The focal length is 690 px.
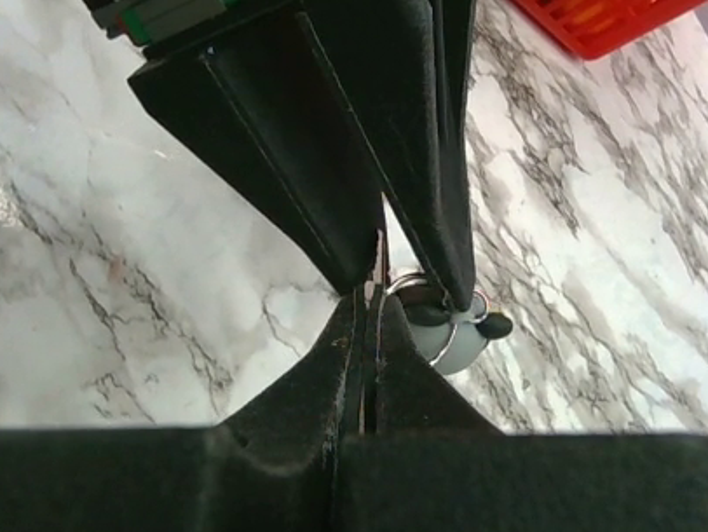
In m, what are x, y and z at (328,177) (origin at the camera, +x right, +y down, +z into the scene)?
(-0.006, -0.020, 0.156)

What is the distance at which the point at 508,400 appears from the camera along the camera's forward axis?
0.383m

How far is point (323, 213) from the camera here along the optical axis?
0.508 feet

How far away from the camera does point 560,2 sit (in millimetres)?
473

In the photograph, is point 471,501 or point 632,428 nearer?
point 471,501

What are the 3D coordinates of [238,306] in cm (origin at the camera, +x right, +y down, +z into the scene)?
(-5.3, 1.8, 32.5)

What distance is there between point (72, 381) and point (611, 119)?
1.385 feet

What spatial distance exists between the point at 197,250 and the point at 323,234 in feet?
0.592

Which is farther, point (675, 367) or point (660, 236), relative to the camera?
point (660, 236)

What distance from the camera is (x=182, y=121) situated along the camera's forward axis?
0.145m

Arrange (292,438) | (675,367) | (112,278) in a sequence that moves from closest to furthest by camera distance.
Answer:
(292,438) < (112,278) < (675,367)

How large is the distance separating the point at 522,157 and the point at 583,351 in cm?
13.3

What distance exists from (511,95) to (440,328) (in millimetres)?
340

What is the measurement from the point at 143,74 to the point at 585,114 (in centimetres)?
42.9

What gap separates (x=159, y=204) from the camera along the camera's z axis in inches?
12.69

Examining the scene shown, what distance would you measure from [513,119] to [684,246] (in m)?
0.175

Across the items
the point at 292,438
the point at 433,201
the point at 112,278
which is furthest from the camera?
the point at 112,278

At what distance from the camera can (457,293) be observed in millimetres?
161

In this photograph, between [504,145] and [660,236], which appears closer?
[504,145]

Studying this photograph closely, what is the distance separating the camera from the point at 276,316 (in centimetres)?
33.3

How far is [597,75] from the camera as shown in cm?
52.6

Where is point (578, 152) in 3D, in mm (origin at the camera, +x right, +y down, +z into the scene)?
(163, -82, 483)

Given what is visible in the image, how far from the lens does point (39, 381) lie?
0.277 meters
